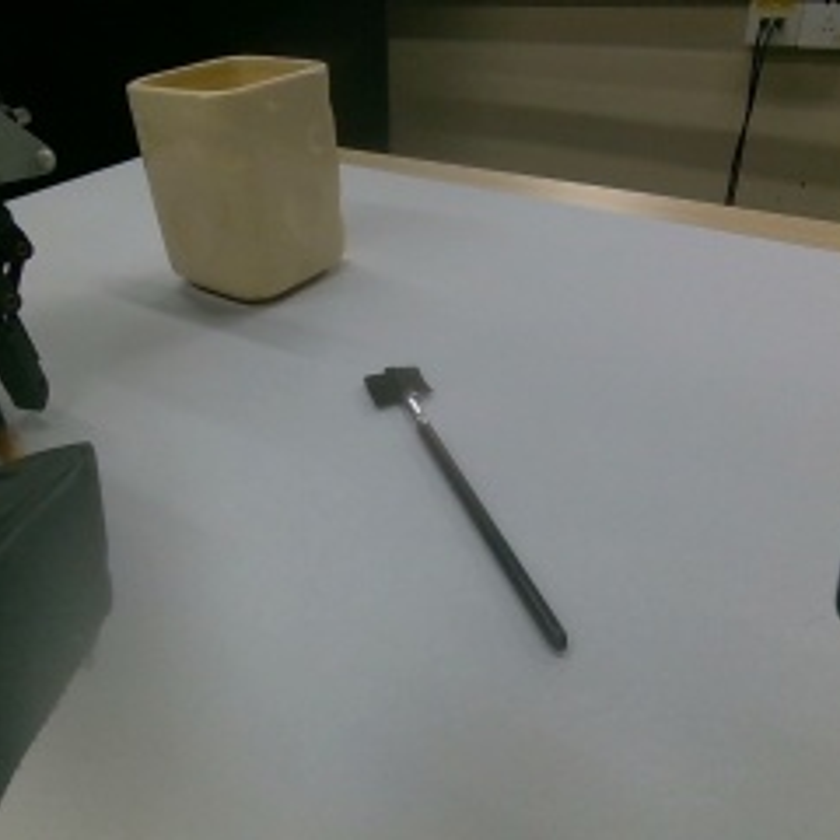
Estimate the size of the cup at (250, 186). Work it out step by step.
Real size ~ 14.0 cm
Opposite edges: (222, 57), (275, 296)
Size in pixels = sqrt((275 - 222)**2 + (296 - 57)**2) = 245 px
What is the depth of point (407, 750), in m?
0.19
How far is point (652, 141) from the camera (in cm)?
148.0
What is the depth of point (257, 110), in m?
0.36
